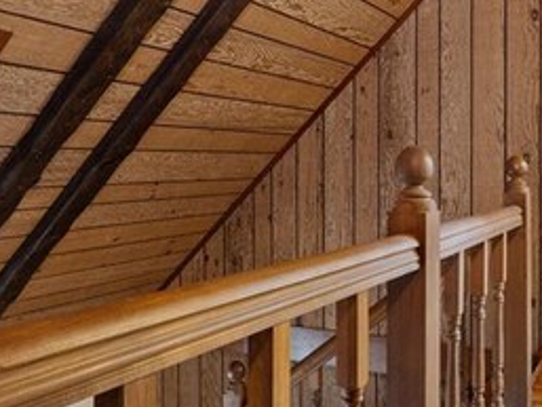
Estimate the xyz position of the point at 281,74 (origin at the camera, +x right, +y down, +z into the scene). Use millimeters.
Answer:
(54, -539, 2871)

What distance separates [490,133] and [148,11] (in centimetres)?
169

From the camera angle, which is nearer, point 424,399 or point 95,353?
point 95,353

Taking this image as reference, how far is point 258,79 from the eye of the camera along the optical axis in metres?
2.77

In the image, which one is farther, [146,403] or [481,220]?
[481,220]

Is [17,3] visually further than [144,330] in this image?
Yes

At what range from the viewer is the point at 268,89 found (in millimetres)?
2903

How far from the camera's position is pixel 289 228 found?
3.57 metres

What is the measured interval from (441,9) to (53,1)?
186 cm

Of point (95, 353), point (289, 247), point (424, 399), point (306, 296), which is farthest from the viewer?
point (289, 247)

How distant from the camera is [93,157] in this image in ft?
8.19

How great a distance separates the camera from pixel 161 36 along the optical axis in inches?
86.1

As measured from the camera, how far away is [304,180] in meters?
3.50

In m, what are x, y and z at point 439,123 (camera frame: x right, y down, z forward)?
(0.80, -0.38, 3.13)

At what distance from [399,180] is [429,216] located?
9cm

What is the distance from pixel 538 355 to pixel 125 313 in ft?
8.88

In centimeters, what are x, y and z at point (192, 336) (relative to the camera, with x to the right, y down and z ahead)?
(-8, 14, 77)

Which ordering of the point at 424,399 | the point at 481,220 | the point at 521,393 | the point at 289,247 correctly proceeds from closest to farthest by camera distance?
the point at 424,399 → the point at 481,220 → the point at 521,393 → the point at 289,247

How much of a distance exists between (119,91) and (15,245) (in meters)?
0.81

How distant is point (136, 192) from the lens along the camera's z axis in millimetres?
2920

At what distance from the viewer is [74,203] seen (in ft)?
8.67

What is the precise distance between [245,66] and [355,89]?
0.86 meters

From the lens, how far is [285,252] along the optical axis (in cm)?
358
